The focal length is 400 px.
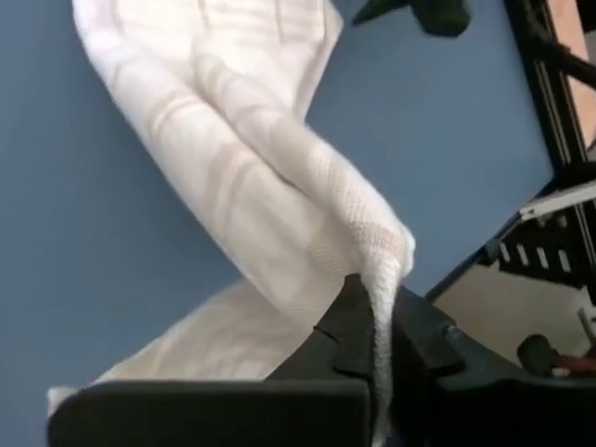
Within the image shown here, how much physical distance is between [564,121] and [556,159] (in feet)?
0.210

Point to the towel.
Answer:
[301,212]

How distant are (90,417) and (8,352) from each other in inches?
15.60

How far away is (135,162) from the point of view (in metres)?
0.380

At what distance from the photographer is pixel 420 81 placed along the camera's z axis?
20.38 inches

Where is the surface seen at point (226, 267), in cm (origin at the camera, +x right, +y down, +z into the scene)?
(-7.3, 4.6, 42.7)

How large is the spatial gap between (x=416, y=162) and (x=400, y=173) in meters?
0.032

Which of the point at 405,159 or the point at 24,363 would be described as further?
the point at 405,159

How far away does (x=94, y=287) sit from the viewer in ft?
1.229

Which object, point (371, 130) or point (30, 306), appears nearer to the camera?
point (30, 306)

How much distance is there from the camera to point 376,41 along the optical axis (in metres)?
0.483

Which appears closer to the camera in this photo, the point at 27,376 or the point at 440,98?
the point at 27,376

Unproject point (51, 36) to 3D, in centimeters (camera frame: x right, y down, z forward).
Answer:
(-20.1, -15.3, 34.5)

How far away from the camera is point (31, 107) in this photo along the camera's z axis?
344 mm

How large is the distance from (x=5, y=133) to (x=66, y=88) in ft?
0.192

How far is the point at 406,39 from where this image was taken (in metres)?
0.503

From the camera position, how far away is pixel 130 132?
14.81 inches

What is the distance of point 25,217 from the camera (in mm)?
348
